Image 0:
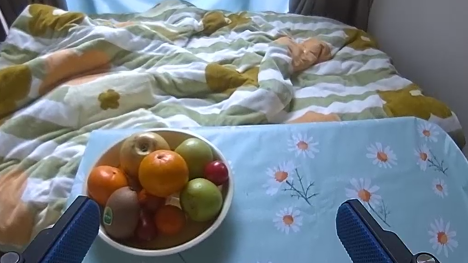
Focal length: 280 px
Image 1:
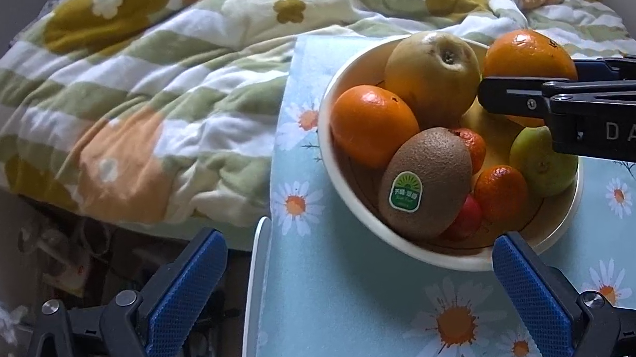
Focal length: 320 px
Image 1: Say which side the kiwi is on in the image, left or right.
Right
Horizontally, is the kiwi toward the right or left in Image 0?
Left
